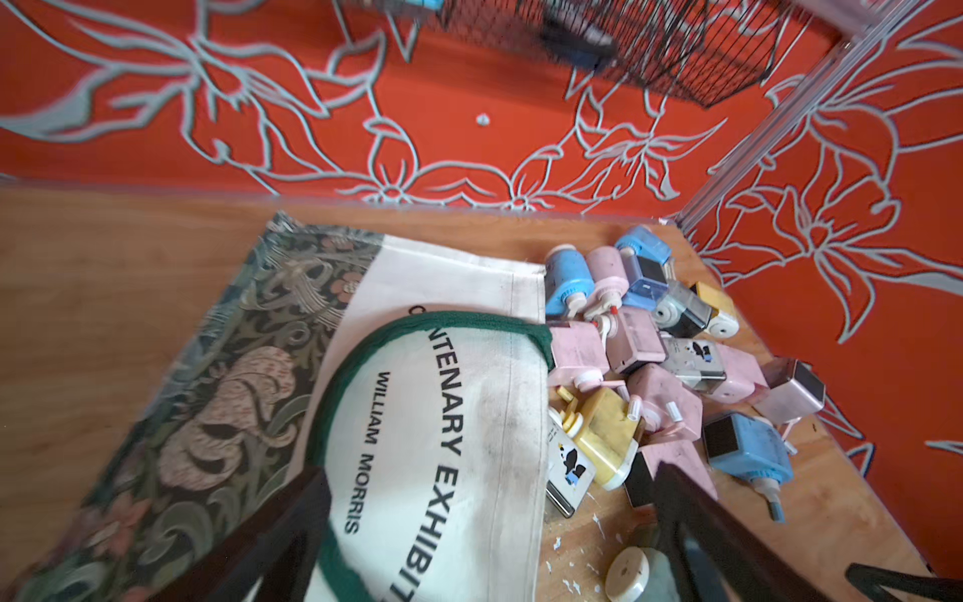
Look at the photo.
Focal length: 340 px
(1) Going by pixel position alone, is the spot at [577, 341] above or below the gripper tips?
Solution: The spot at [577, 341] appears above the gripper tips in the camera image.
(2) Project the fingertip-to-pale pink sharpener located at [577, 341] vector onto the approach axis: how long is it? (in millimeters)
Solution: In the gripper's forward direction, the gap from the tips to the pale pink sharpener located at [577, 341] measures 281 millimetres.
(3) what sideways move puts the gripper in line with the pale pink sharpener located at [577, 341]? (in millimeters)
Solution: The TCP must translate sideways to align with the pale pink sharpener located at [577, 341], by 112 millimetres right.
